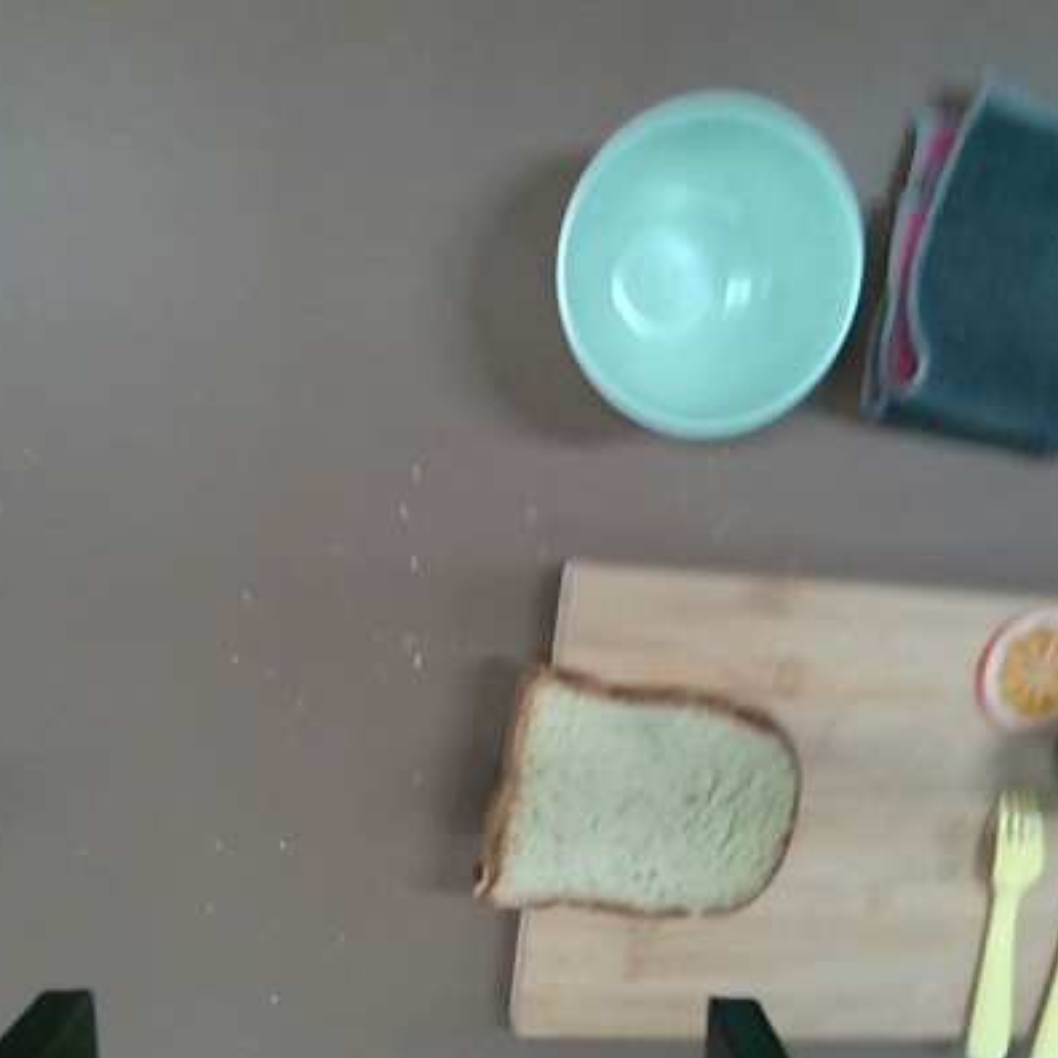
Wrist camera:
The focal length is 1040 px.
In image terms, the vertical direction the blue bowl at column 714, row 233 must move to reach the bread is down.
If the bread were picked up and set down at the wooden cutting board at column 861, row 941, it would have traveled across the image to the right.
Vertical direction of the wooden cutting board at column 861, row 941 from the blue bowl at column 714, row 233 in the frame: down
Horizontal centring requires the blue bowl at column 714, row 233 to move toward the left.
